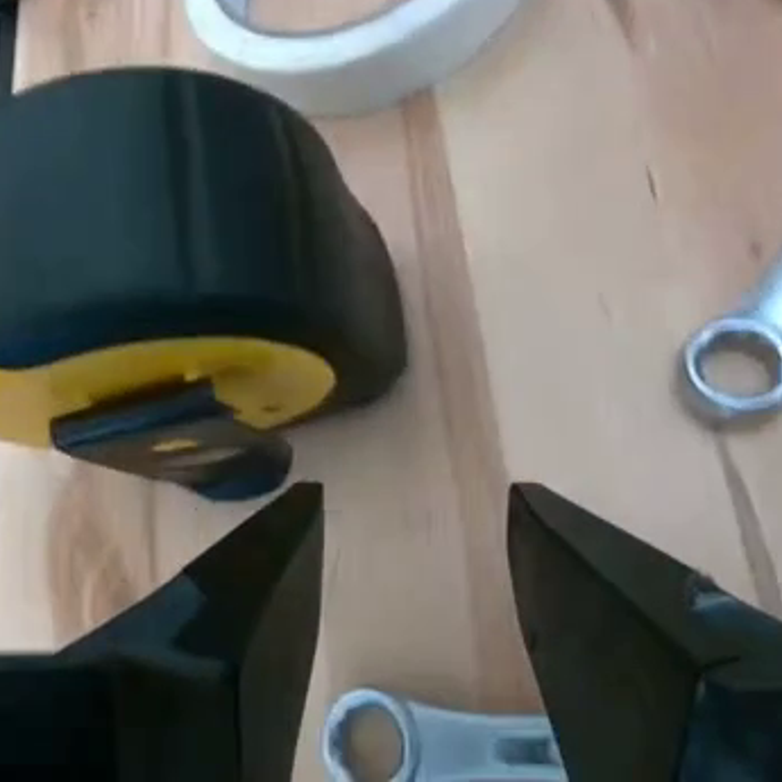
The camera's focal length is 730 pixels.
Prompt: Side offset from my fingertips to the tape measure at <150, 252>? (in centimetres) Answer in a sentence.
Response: The lateral move that lines the hand up with the tape measure at <150, 252> is 3.8 cm left.

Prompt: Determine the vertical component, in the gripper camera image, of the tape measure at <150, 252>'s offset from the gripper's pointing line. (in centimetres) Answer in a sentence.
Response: The vertical component of the tape measure at <150, 252>'s offset from the gripper axis, in the wrist image, is 3.6 cm up.

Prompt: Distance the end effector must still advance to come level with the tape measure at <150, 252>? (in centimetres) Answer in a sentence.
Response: The approach-axis offset between the TCP and the tape measure at <150, 252> is 0.8 cm.

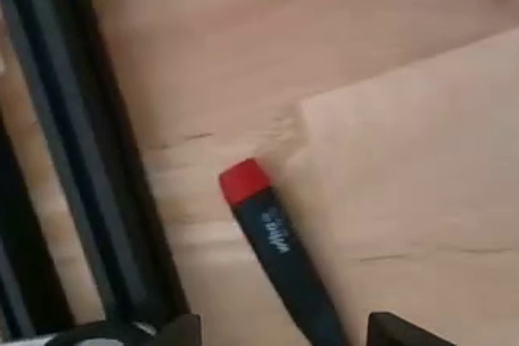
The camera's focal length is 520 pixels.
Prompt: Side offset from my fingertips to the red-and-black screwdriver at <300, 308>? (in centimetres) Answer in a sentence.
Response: The lateral move that lines the hand up with the red-and-black screwdriver at <300, 308> is 0.9 cm right.

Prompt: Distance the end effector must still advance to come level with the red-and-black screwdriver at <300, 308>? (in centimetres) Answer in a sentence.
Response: The approach-axis offset between the TCP and the red-and-black screwdriver at <300, 308> is 4.3 cm.

